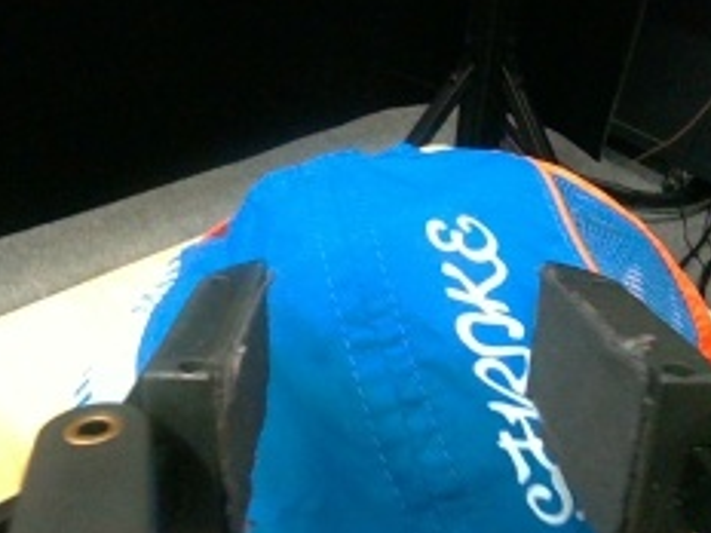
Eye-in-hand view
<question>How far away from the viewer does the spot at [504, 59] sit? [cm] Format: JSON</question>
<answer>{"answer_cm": 151.6}</answer>
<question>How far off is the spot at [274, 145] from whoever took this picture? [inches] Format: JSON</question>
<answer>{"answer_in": 62.6}</answer>
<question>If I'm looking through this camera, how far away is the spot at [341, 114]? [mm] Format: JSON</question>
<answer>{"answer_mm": 1612}</answer>
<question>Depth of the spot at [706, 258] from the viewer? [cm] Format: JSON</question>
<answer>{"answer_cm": 145.9}</answer>
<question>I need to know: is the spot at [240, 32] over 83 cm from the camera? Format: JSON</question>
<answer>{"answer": true}</answer>
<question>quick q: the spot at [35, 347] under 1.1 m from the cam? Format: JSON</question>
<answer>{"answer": true}</answer>
